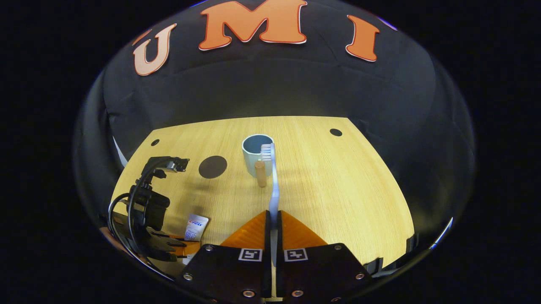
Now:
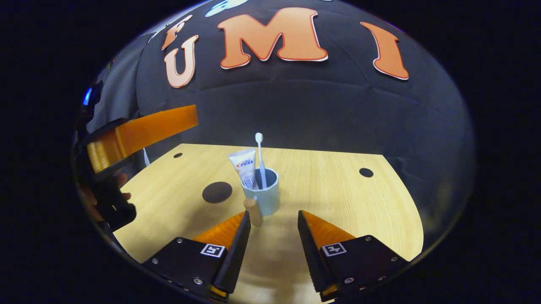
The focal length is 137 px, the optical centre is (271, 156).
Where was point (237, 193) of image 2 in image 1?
[233, 163]
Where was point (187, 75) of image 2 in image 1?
[159, 61]
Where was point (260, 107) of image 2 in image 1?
[237, 83]
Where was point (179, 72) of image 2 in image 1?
[149, 60]
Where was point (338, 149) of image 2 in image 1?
[308, 114]
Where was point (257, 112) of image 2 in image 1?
[234, 87]
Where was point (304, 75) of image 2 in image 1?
[281, 54]
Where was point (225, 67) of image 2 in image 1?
[203, 49]
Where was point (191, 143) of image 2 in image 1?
[163, 127]
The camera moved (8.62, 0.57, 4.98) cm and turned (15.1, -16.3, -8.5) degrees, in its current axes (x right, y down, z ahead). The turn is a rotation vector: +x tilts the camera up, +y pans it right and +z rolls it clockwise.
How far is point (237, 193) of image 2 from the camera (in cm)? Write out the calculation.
Same point in image 1: (233, 163)
Lens distortion: too large to triangulate
Estimated depth ≈ 36.0 cm
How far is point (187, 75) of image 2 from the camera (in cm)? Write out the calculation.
Same point in image 1: (159, 61)
Lens distortion: too large to triangulate
Estimated depth ≈ 42.5 cm
